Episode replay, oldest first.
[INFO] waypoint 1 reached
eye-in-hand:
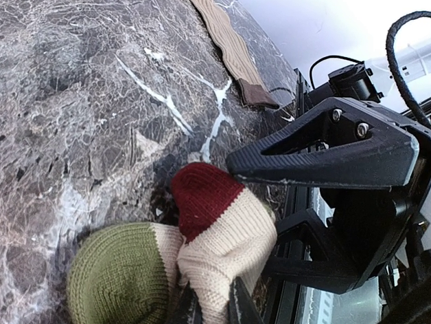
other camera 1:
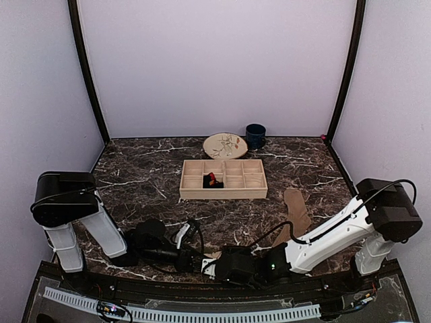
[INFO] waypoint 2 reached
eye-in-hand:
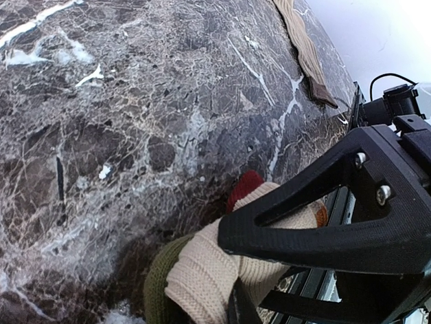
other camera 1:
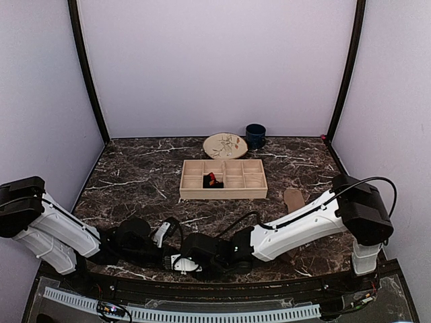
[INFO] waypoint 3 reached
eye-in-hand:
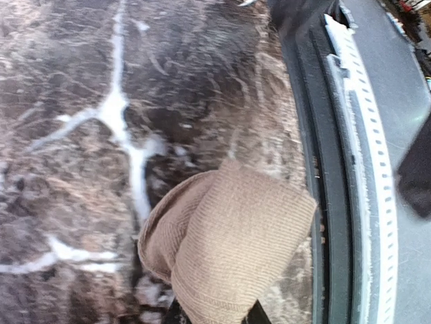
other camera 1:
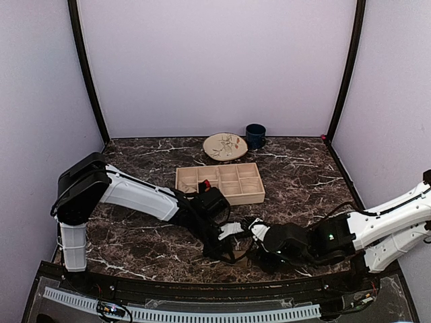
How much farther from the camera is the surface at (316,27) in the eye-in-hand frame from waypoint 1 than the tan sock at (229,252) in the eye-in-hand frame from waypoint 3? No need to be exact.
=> 453 mm
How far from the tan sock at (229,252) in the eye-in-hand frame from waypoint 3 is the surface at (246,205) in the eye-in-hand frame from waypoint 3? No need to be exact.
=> 15 mm
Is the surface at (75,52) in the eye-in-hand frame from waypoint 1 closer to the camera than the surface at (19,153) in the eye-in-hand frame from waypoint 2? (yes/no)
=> No
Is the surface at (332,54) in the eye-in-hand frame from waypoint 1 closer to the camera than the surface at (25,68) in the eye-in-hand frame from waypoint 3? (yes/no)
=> No
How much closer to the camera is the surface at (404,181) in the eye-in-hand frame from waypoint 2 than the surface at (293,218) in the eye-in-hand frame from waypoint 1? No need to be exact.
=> 88 mm
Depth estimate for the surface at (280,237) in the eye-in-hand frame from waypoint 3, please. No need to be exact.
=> 69 mm
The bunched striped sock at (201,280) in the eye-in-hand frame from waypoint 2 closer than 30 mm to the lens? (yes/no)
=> No
